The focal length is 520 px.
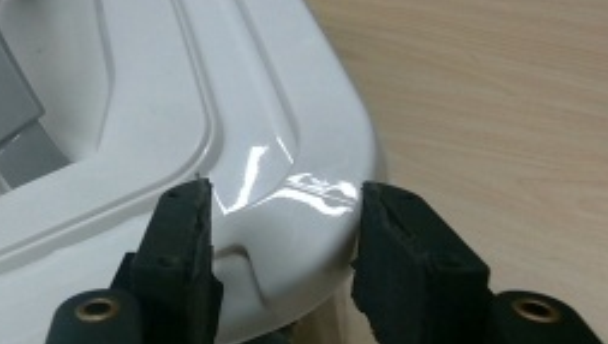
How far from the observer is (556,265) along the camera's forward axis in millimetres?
231

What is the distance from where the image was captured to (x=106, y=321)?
0.062 meters

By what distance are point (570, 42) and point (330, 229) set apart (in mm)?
250

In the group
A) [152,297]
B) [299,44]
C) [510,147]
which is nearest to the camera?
[152,297]

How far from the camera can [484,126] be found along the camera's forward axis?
0.279m

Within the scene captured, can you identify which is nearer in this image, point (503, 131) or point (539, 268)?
point (539, 268)

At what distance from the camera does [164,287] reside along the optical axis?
7.0 centimetres

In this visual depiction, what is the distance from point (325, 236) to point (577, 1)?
0.918 ft

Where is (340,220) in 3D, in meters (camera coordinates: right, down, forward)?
(0.007, 0.010, 0.112)

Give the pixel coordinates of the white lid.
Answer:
(32, 191)

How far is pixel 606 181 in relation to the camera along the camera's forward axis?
250 mm

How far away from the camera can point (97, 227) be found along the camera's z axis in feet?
0.481

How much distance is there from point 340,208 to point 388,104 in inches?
7.58

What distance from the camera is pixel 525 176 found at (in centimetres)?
25.9

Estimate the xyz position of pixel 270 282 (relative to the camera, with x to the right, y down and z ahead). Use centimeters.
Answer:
(-0.7, 2.3, 10.7)

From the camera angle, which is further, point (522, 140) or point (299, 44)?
point (522, 140)

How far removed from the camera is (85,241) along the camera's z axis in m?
0.147

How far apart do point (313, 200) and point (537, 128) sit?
194 millimetres
